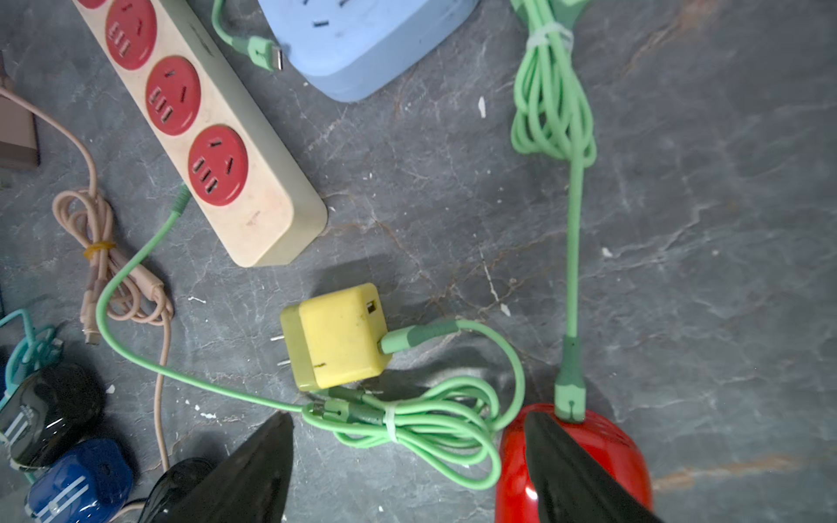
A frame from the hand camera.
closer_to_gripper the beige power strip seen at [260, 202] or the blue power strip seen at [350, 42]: the beige power strip
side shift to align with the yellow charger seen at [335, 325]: left 3.5 cm
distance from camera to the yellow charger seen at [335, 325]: 13.5 cm
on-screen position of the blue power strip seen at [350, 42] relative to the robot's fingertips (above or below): above
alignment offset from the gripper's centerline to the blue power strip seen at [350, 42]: left 2.6 cm; up 10.9 cm
